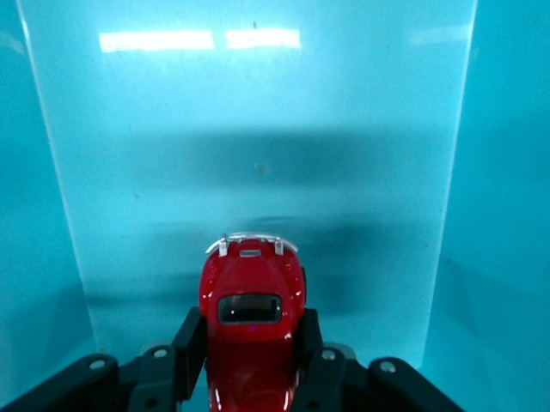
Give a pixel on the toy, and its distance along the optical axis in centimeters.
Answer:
(252, 323), 12.1 centimeters

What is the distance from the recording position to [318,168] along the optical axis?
188 millimetres

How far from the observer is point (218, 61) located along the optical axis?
168 mm

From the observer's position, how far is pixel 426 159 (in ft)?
0.626

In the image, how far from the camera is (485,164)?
167mm

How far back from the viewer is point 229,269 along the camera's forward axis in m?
0.134

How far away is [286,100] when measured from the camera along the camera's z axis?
176mm

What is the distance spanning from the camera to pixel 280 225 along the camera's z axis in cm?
19.7

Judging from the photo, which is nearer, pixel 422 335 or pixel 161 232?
pixel 161 232

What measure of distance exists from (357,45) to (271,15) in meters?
0.046

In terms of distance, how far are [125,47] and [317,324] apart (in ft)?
0.525

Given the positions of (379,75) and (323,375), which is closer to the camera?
(323,375)

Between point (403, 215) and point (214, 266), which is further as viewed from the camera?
point (403, 215)

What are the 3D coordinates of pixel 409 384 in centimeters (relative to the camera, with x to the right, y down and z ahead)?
(4.0, 5.3, 9.9)

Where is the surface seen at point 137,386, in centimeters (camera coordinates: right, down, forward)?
(-4.1, 5.2, 9.6)

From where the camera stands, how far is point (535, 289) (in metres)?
0.143

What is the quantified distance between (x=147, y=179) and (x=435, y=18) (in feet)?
0.570

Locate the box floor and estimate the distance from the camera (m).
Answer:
(257, 129), 0.180 m
